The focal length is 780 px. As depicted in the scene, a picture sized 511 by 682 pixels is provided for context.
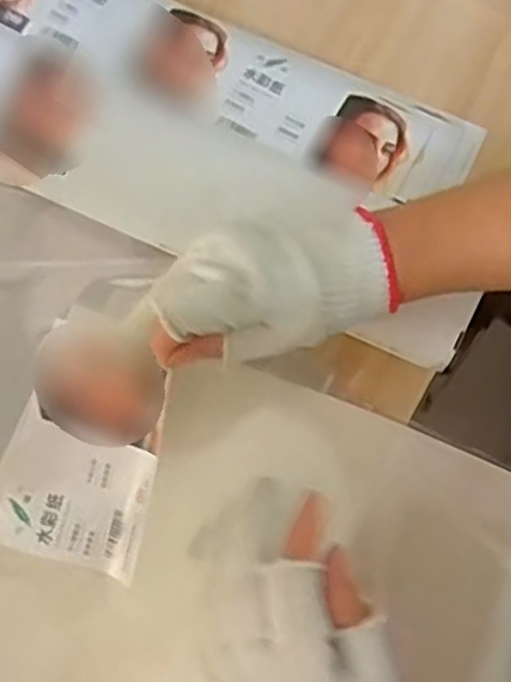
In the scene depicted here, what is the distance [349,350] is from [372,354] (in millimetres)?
14

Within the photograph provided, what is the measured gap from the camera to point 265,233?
0.40m

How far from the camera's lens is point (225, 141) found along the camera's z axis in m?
0.52

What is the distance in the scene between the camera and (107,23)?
54.2 centimetres

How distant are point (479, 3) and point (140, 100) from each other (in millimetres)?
244

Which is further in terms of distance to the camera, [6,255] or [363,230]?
[6,255]

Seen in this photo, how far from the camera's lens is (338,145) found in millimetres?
511

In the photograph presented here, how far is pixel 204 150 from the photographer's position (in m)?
0.51

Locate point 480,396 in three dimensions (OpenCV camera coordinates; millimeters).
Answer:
(354, 88, 1218)

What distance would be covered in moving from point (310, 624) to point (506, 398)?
977mm

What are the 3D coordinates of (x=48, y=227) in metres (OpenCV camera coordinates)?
(-0.128, -0.069, 0.504)

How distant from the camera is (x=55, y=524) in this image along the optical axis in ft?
1.41

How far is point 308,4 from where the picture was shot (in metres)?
0.59

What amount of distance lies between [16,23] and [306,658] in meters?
0.45

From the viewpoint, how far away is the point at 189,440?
0.44 metres

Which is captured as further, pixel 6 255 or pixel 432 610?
pixel 6 255

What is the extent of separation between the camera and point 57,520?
1.411 feet

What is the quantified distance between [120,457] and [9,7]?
1.034 ft

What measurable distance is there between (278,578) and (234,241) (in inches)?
6.77

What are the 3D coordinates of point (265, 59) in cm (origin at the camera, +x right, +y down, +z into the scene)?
(0.7, -18.1, 53.7)

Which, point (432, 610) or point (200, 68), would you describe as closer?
point (432, 610)
